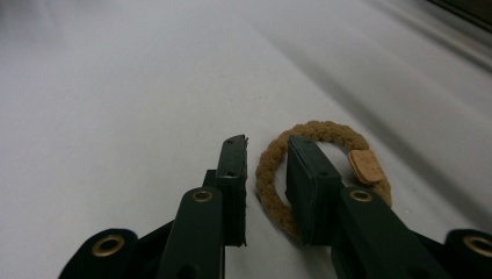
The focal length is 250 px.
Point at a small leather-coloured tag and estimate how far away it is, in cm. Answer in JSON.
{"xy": [369, 173], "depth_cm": 10.2}
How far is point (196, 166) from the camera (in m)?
0.12
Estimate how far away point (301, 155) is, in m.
0.08
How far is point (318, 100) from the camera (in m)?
0.13
